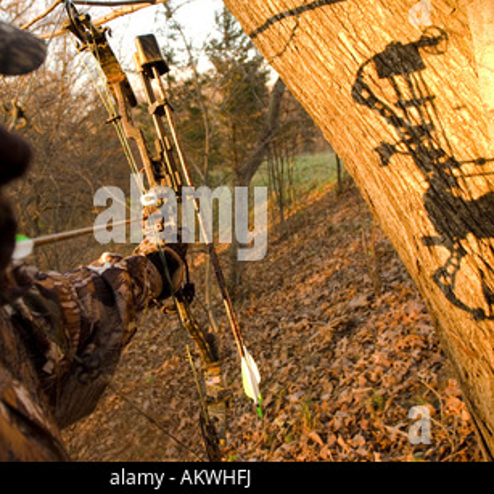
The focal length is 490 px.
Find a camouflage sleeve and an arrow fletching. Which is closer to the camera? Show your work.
Camouflage sleeve: pixel (61, 338), depth ≈ 66.1 cm
Arrow fletching: pixel (251, 380), depth ≈ 96.7 cm
Compare the depths: 66.1 < 96.7
Closer: camouflage sleeve
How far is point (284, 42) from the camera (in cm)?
85.6
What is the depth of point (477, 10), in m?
0.648
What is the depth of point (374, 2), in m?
0.763
